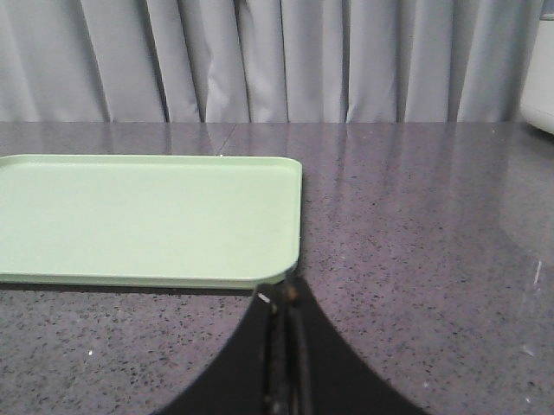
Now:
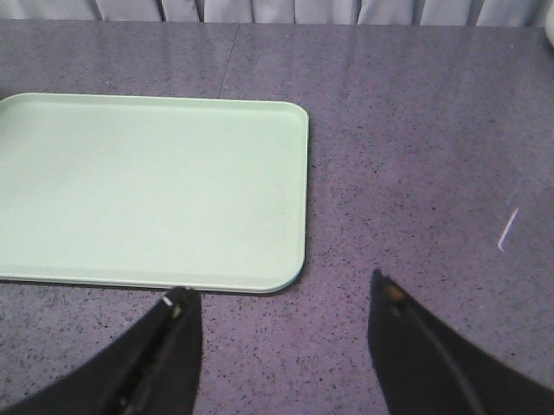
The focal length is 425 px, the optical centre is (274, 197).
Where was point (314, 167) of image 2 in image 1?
[309, 201]
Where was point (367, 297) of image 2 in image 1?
[375, 296]
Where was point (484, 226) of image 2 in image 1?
[499, 240]
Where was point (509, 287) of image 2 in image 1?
[542, 285]
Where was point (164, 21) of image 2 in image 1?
[168, 121]
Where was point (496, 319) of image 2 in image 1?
[535, 312]
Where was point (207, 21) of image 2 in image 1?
[207, 121]
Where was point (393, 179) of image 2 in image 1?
[393, 209]
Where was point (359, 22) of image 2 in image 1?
[348, 121]
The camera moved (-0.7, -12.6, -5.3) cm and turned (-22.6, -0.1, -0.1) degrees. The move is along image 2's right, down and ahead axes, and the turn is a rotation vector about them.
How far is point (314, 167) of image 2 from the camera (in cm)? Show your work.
In image 1: (309, 201)
Lens distortion: small
Without the rotation = (309, 201) rotated by (22.6, 0.1, 0.1) degrees = (313, 25)
Disparity in y = 25 - 167 = -142 px
Pixels from centre = 25 - 197 = -172 px
Depth = (focal length · move down - pixels from centre · move ahead) / disparity = (425 · (-12.6) - (-172) · (-5.3)) / (-142) = (-5355 - 911.6) / (-142) = -6266.6 / (-142) = 44.1 cm
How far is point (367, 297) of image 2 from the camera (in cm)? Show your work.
In image 1: (375, 296)
Lens distortion: small
Without the rotation = (375, 296) rotated by (22.6, 0.1, 0.1) degrees = (374, 126)
Disparity in y = 126 - 297 = -171 px
Pixels from centre = 126 - 197 = -71 px
Depth = (focal length · move down - pixels from centre · move ahead) / disparity = (425 · (-12.6) - (-71) · (-5.3)) / (-171) = (-5355 - 376.3) / (-171) = -5731.3 / (-171) = 33.5 cm
